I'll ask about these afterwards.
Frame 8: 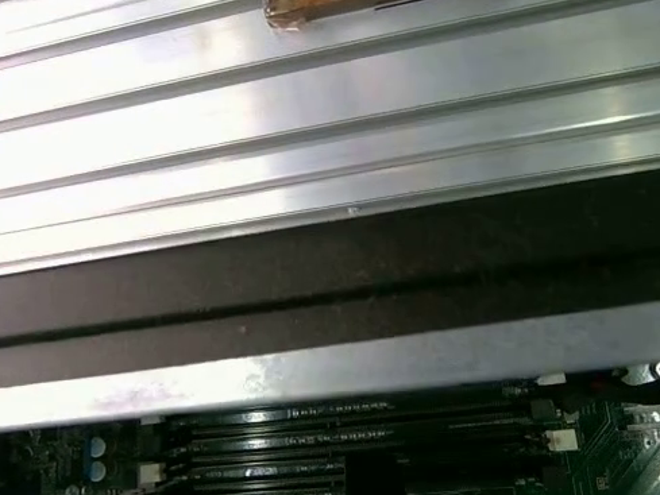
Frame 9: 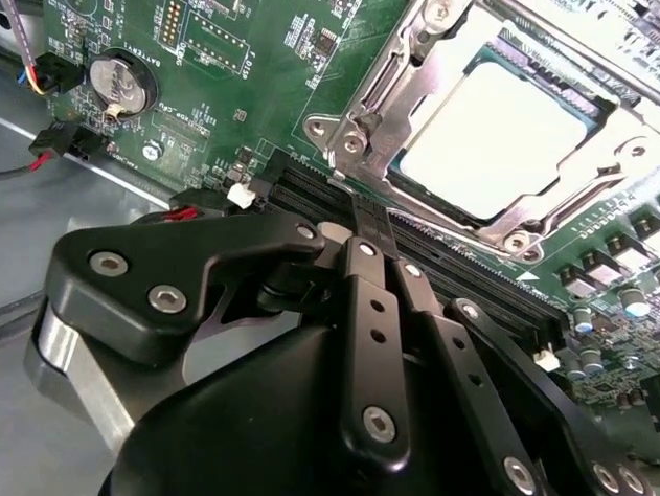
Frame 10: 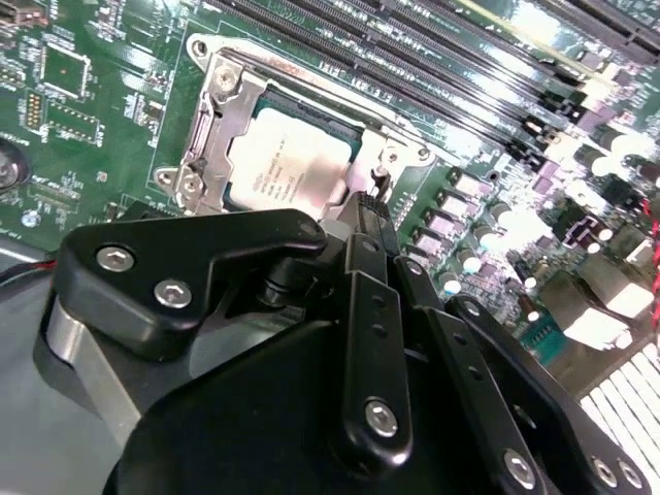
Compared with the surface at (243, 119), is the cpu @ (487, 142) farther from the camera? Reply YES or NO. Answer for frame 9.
NO
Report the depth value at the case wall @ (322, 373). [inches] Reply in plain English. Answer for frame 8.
Around 2.2 in.
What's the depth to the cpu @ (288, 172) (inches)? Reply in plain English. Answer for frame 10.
About 6.4 in.
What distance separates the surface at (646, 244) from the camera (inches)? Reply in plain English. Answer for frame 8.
Roughly 1.9 in.
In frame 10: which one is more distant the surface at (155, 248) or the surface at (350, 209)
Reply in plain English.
The farther one is the surface at (350, 209).
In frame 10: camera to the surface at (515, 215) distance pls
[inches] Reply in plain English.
Approximately 6.8 in.
